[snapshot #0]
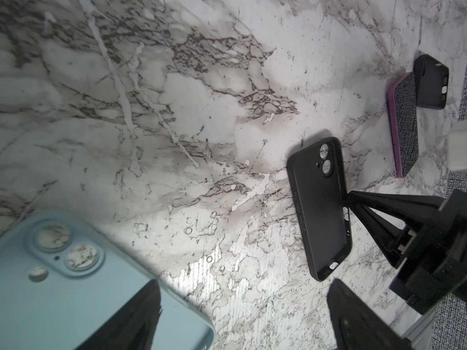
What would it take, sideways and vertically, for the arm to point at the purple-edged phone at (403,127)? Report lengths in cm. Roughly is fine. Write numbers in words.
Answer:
Right: twenty-five centimetres, then up: two centimetres.
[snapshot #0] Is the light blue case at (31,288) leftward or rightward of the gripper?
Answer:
Left.
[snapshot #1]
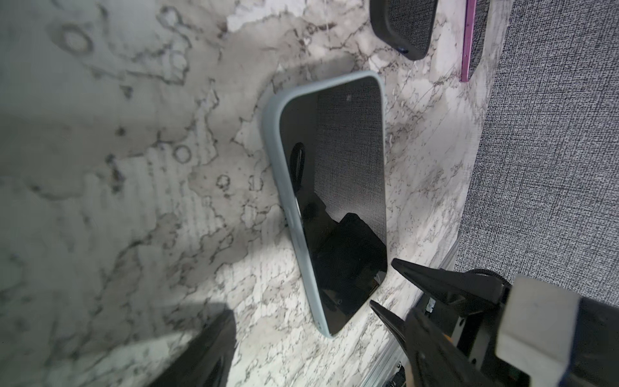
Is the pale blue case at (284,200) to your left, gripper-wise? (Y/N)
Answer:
Y.
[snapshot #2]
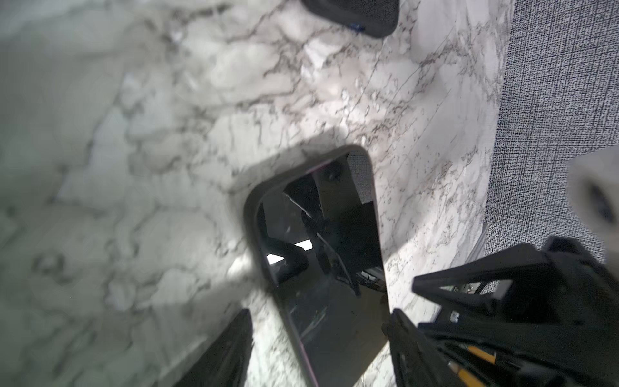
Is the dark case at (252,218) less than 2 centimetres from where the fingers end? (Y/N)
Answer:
N.
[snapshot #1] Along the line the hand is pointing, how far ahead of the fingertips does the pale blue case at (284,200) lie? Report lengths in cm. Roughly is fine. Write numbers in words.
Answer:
Three centimetres.
